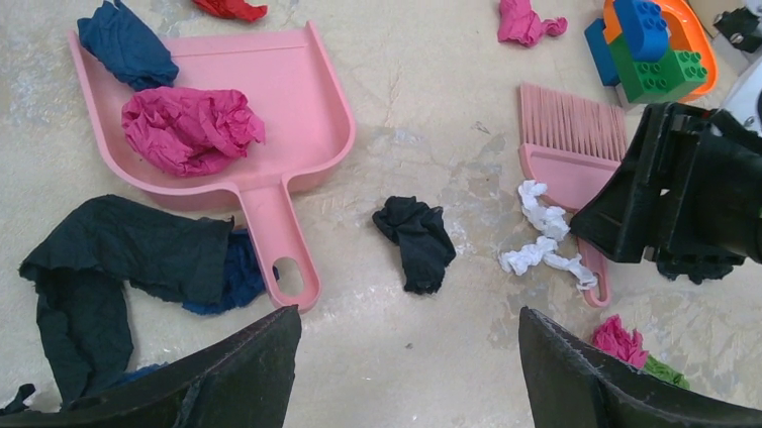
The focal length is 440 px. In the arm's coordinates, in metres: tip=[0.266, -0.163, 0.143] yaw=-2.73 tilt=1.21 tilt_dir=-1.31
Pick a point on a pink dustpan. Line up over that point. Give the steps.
Pink dustpan: pixel (290, 102)
Where the gripper would land: (339, 353)
Offset right in the picture ≈ -0.047 m
Offset up in the picture ≈ 0.166 m
Picture right, in the arm's axes = (cos(yaw), sin(yaw)) = (cos(-2.73), sin(-2.73)) = (-0.916, -0.400)
Picture up, in the arm's axes = (-sin(yaw), cos(yaw)) = (0.400, -0.916)
Move = offset right × picture right + offset up × picture up = -0.047 × (-0.916, -0.400) + 0.166 × (0.400, -0.916) = (0.109, -0.133) m
Goal = tip + move = (0.266, -0.163) + (0.109, -0.133) = (0.375, -0.296) m
Length of the move = √(0.109² + (-0.133)²) = 0.172 m
Lined up to begin with (within 0.02 m)? 0.172 ≥ 0.02, so no
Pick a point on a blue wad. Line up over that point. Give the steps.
Blue wad: pixel (125, 45)
Where the gripper would land: (339, 353)
Offset right in the picture ≈ -0.136 m
Offset up in the picture ≈ 0.158 m
Picture right, in the arm's axes = (cos(yaw), sin(yaw)) = (cos(-2.73), sin(-2.73)) = (-0.916, -0.400)
Picture up, in the arm's axes = (-sin(yaw), cos(yaw)) = (0.400, -0.916)
Move = offset right × picture right + offset up × picture up = -0.136 × (-0.916, -0.400) + 0.158 × (0.400, -0.916) = (0.188, -0.090) m
Goal = tip + move = (0.266, -0.163) + (0.188, -0.090) = (0.454, -0.253) m
Length of the move = √(0.188² + (-0.090)²) = 0.208 m
Lined up to begin with (within 0.02 m)? 0.208 ≥ 0.02, so no
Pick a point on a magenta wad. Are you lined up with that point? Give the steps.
Magenta wad: pixel (189, 125)
Where the gripper would land: (339, 353)
Offset right in the picture ≈ -0.097 m
Offset up in the picture ≈ 0.114 m
Picture right, in the arm's axes = (cos(yaw), sin(yaw)) = (cos(-2.73), sin(-2.73)) = (-0.916, -0.400)
Picture up, in the arm's axes = (-sin(yaw), cos(yaw)) = (0.400, -0.916)
Move = offset right × picture right + offset up × picture up = -0.097 × (-0.916, -0.400) + 0.114 × (0.400, -0.916) = (0.134, -0.066) m
Goal = tip + move = (0.266, -0.163) + (0.134, -0.066) = (0.400, -0.229) m
Length of the move = √(0.134² + (-0.066)²) = 0.149 m
Lined up (within 0.02 m)? 0.149 ≥ 0.02, so no
